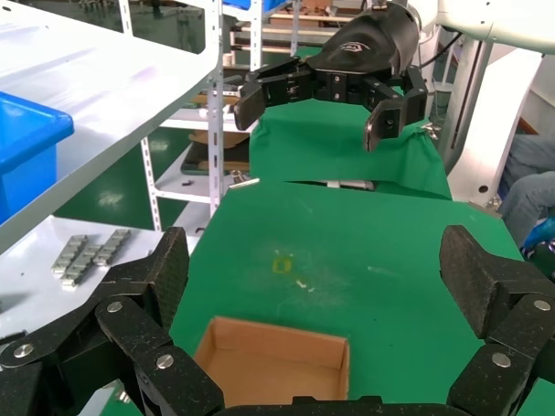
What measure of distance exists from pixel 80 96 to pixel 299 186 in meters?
0.50

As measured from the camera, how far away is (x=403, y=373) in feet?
1.69

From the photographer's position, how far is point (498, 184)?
6.310 feet

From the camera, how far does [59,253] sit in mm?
865

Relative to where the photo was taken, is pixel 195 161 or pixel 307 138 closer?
pixel 307 138

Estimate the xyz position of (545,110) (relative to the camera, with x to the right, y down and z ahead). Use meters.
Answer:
(2.034, -0.744, 2.962)

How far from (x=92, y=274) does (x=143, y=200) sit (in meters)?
1.46

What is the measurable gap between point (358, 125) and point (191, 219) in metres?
0.96

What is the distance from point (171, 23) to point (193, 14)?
16.83 inches

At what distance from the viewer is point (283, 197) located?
34.03 inches

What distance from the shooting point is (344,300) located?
0.62 m

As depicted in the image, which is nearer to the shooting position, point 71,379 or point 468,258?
point 71,379

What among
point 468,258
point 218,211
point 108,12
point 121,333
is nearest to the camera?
point 121,333

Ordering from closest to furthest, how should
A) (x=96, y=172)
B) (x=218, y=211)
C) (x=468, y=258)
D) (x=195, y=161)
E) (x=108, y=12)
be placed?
(x=468, y=258), (x=96, y=172), (x=218, y=211), (x=195, y=161), (x=108, y=12)

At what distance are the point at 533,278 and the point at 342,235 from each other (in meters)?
0.65

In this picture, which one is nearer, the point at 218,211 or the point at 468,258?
the point at 468,258

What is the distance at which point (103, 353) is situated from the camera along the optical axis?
0.325 ft

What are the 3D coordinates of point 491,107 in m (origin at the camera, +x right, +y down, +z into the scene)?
(0.911, -0.428, 1.669)

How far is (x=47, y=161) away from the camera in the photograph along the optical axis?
32.8 cm

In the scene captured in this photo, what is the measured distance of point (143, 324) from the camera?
0.318ft

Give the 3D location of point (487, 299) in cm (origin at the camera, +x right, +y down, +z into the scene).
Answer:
(6.3, 2.7, 11.6)

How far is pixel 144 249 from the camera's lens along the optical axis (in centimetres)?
88.9

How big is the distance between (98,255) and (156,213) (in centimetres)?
98.5
